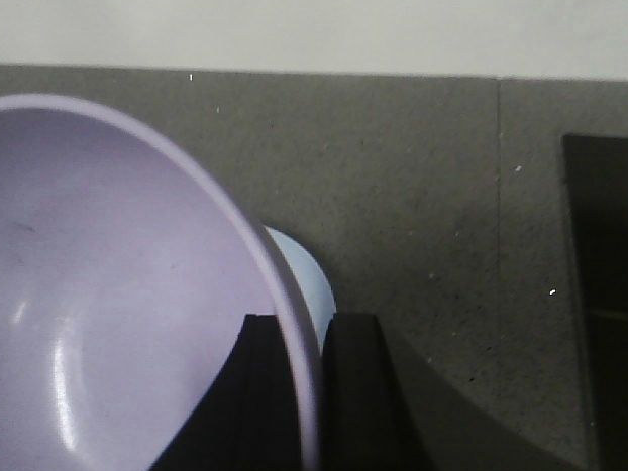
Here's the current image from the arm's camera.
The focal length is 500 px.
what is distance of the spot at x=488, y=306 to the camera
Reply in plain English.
0.412 metres from the camera.
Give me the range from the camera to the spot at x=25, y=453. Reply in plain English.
Somewhere near 0.156 metres.
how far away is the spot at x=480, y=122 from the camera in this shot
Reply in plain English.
Around 0.543 metres.
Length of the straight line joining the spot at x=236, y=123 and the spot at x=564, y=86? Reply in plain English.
Just about 0.375 metres.
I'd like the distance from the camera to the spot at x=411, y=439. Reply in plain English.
Roughly 0.071 metres.
